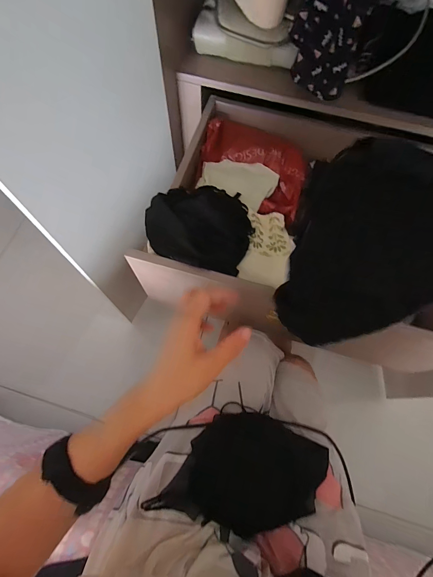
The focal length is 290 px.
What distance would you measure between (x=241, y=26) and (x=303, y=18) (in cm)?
13.8

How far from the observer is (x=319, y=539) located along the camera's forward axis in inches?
14.60

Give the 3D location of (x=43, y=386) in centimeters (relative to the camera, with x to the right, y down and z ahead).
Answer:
(-66.0, 37.5, 112.6)

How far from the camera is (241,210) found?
0.591 m

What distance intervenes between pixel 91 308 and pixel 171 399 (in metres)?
1.073

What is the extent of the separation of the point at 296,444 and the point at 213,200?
16.96 inches

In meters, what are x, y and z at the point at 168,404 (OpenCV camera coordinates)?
(-0.044, 0.107, 0.270)

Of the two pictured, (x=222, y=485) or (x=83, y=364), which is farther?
(x=83, y=364)

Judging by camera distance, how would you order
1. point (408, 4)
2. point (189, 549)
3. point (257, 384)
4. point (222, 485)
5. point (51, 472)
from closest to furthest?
point (51, 472) → point (189, 549) → point (222, 485) → point (257, 384) → point (408, 4)

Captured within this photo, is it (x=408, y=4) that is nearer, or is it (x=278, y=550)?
(x=278, y=550)

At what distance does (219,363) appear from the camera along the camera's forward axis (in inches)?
11.04

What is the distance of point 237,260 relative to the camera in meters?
0.538

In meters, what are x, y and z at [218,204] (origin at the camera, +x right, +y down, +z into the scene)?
(0.003, -0.158, 0.557)

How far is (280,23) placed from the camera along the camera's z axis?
541 millimetres

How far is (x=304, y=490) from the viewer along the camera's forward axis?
402 mm

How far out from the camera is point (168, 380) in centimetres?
27.2

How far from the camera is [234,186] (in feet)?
2.082

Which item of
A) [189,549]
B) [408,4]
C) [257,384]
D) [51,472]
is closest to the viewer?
[51,472]

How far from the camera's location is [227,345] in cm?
28.6

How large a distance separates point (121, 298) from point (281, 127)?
0.581 meters

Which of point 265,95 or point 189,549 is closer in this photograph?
point 189,549

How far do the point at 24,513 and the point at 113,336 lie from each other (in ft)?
3.502

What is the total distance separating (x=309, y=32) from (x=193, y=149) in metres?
0.283
